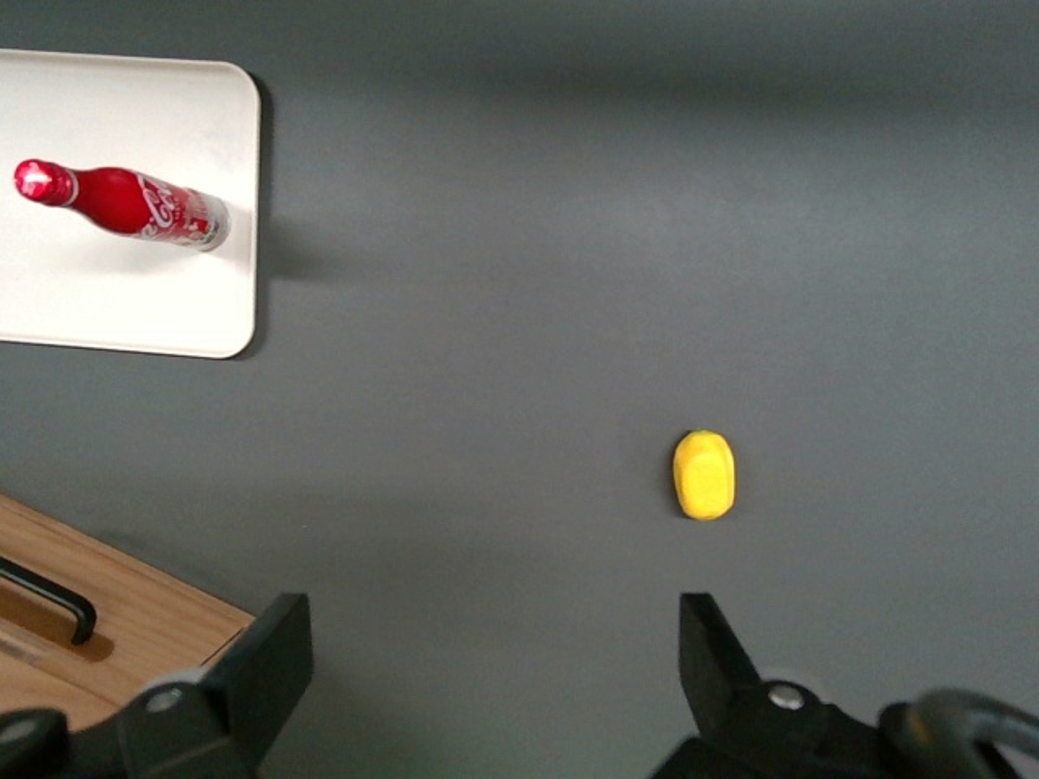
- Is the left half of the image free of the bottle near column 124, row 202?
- No
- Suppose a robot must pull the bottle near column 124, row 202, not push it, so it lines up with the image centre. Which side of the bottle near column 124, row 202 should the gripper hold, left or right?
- Right
